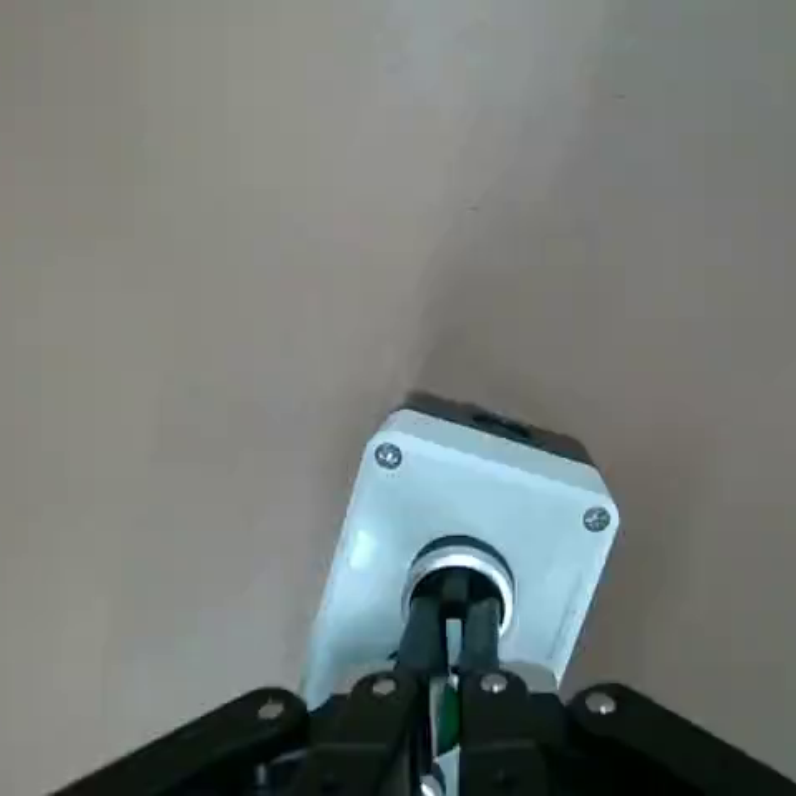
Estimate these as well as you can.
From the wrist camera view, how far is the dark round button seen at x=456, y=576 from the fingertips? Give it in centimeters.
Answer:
Approximately 1.2 cm.
